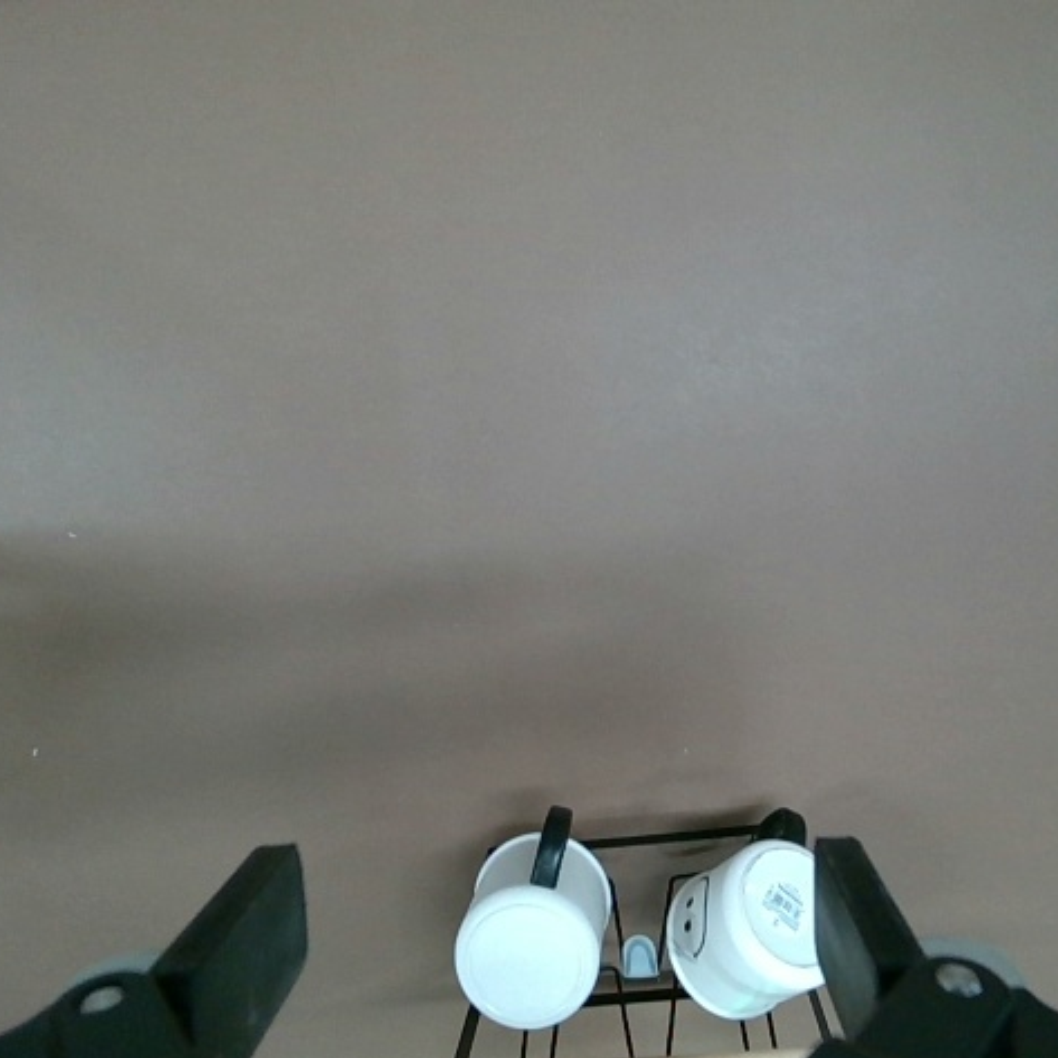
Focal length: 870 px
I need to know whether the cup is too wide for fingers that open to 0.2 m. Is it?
no
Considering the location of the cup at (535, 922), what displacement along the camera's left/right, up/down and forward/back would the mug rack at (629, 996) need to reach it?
0.057 m to the left, 0.109 m up, 0.121 m back
